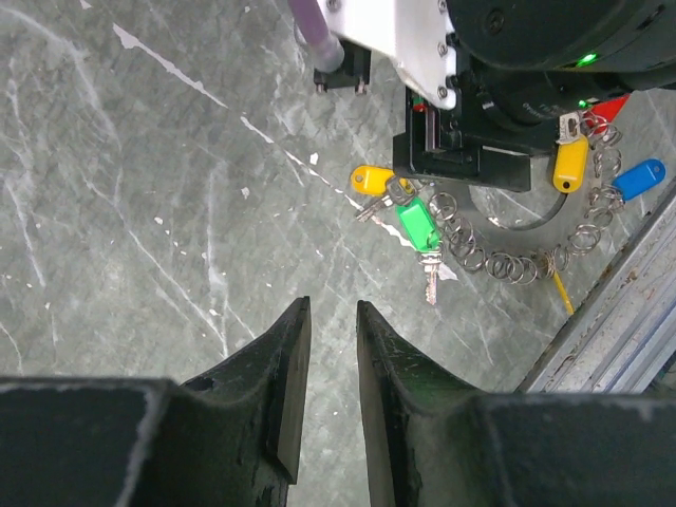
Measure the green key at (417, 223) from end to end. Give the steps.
Actual size: about 4.1 cm
Edges: (409, 205), (431, 250)
Size in the image = sqrt((431 - 409)^2 + (250 - 205)^2) = 50 px
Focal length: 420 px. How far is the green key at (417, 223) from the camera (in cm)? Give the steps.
Distance from the camera = focal length * actual size / size in the image = 420 * 4.1 / 50 = 34.4 cm
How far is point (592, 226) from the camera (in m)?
0.345
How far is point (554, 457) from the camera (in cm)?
3.0
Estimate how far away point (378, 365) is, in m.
0.091
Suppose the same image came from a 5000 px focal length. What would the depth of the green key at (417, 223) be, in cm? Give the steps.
Distance from the camera = focal length * actual size / size in the image = 5000 * 4.1 / 50 = 410.0 cm
